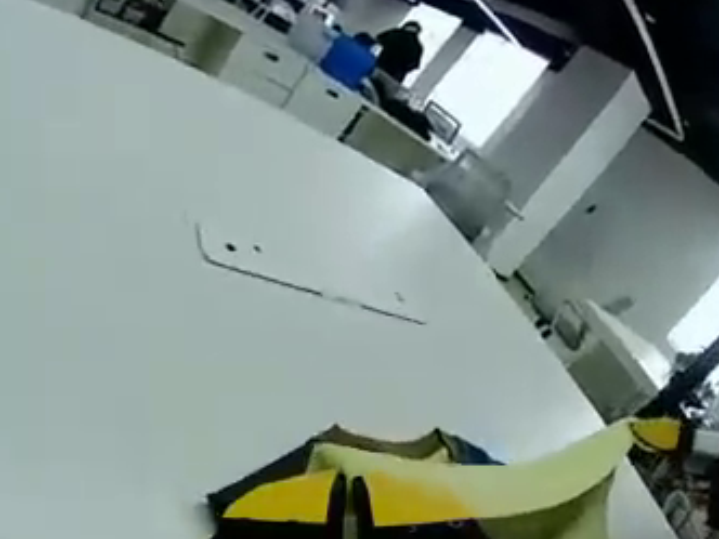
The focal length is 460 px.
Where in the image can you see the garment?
[540, 498]

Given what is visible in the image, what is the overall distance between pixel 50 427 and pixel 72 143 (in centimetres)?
28.9

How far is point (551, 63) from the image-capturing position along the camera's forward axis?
489.8 centimetres

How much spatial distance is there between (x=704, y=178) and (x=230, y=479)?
5405mm

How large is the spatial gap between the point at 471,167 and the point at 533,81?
305.4 cm

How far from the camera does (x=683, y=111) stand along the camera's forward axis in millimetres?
3661

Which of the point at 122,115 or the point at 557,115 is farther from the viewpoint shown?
the point at 557,115

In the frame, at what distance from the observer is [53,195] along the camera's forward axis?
11.34 inches

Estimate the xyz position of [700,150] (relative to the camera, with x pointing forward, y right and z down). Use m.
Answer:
(3.926, 3.815, -1.349)

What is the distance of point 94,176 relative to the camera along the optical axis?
0.341 meters

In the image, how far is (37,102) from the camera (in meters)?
0.358

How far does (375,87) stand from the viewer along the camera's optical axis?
8.827ft

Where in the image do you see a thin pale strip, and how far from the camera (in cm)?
[306,275], 44.7 cm

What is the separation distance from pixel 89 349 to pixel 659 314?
16.346ft

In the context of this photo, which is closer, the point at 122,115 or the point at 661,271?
the point at 122,115

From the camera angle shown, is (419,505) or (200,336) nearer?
(419,505)

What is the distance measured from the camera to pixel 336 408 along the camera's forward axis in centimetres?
32.5

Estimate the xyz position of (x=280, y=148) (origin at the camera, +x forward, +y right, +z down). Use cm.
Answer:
(72.2, -12.8, -19.9)

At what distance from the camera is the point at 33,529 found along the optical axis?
0.419ft
